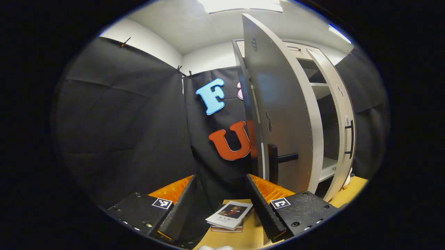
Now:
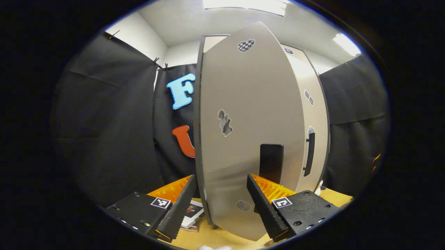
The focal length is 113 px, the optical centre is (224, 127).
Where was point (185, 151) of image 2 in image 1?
[223, 155]
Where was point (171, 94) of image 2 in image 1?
[202, 101]
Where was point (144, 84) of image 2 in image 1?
[173, 92]
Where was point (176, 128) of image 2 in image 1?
[212, 133]
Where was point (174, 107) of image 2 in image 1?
[208, 112]
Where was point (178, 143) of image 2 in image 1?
[215, 148]
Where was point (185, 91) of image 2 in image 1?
[216, 97]
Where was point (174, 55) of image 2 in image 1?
[192, 62]
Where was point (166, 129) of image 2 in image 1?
[201, 135]
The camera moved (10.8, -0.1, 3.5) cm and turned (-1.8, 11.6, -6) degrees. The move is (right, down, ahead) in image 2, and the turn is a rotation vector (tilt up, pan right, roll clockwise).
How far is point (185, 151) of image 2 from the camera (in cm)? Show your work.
Match in image 1: (223, 155)
Lens distortion: too large to triangulate
Estimated depth ≈ 90.3 cm
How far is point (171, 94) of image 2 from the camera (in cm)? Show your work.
Match in image 1: (202, 101)
Lens distortion: too large to triangulate
Estimated depth ≈ 86.2 cm
